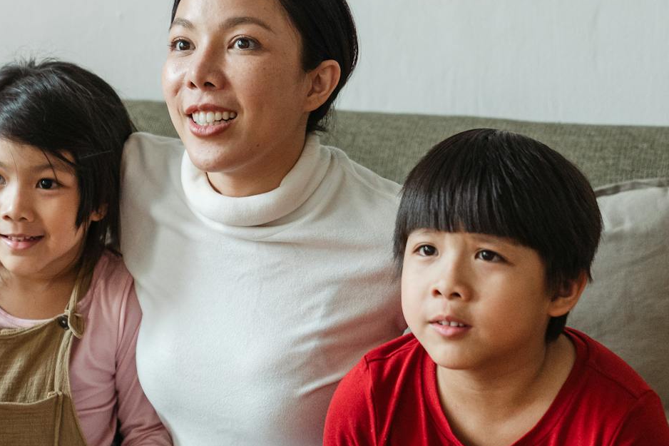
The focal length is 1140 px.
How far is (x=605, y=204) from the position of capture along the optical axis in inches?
61.4

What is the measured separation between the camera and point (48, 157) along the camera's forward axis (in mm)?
1432

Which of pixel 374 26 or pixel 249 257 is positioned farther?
pixel 374 26

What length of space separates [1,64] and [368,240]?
1119 mm

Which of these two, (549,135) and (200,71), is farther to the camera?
(549,135)

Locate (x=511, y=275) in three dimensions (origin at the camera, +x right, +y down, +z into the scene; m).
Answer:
(0.17, 0.05, 1.11)

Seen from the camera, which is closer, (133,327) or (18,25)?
(133,327)

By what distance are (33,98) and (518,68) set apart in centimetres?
84

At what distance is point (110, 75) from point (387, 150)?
65 centimetres

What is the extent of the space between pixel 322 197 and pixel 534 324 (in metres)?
0.37

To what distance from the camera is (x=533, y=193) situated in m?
1.11

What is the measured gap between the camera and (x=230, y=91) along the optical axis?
52.7 inches

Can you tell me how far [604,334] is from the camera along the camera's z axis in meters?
1.51

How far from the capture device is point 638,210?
1.55m

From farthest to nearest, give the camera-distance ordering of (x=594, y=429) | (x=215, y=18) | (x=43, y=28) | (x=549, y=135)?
(x=43, y=28), (x=549, y=135), (x=215, y=18), (x=594, y=429)

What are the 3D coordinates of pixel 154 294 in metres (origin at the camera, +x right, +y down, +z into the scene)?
(-0.23, 0.09, 1.48)

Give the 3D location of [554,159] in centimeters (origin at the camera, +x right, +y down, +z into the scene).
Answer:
(22, -6, 115)

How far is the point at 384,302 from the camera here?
139 cm

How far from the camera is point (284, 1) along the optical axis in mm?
1362

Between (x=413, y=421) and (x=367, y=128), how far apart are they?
0.68 metres

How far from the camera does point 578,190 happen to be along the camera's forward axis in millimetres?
1154

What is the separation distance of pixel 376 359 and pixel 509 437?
166 mm

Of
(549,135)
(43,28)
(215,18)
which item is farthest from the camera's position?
(43,28)
